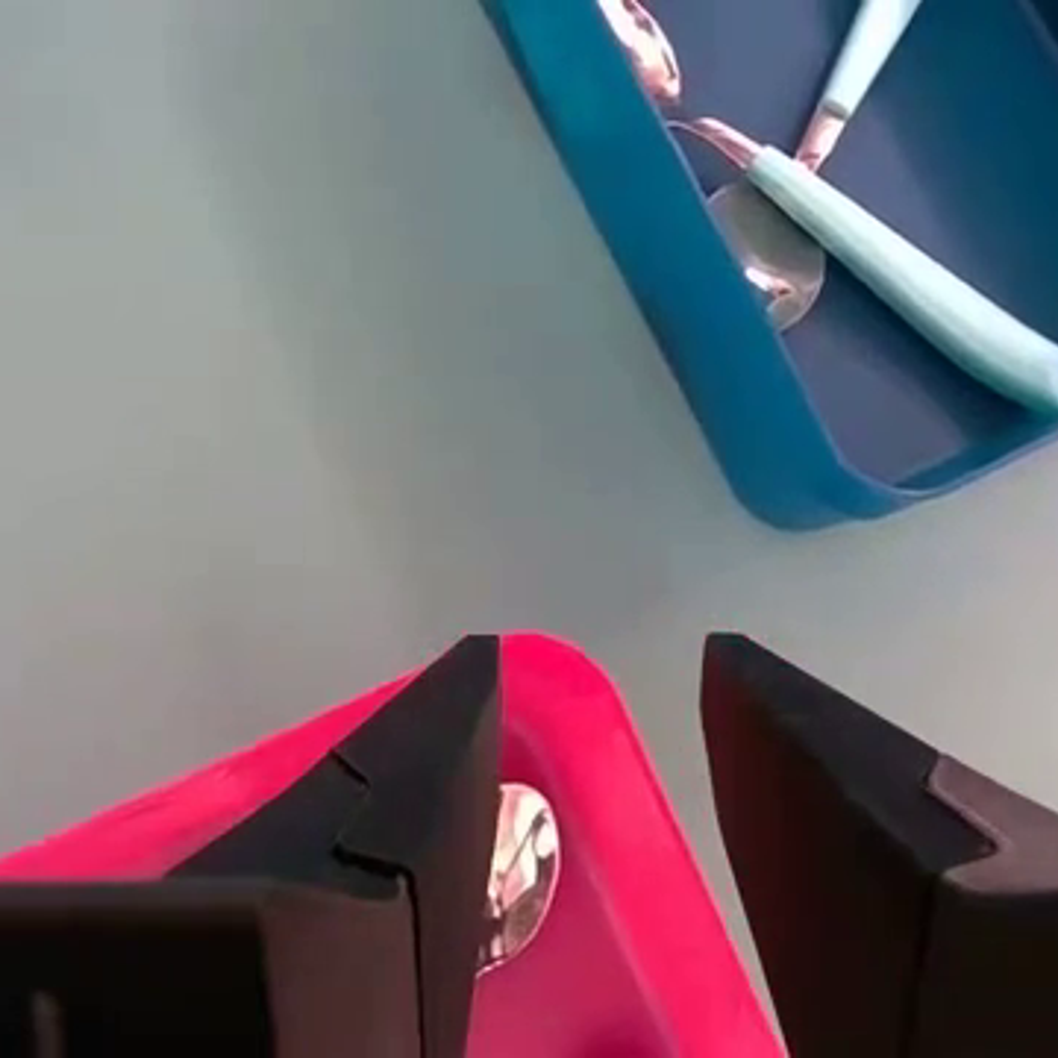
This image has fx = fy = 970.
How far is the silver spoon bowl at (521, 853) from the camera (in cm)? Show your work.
Actual size ≈ 3.8 cm
Opposite edges: (513, 957), (535, 788)
Size in pixels = √((535 − 513)² + (957 − 788)²) = 170 px
Distance from the camera = focal length × actual size / size in pixels = 970 × 3.8 / 170 = 21.7 cm
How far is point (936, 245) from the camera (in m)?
0.283
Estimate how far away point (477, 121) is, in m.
0.275
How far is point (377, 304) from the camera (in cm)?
25.7
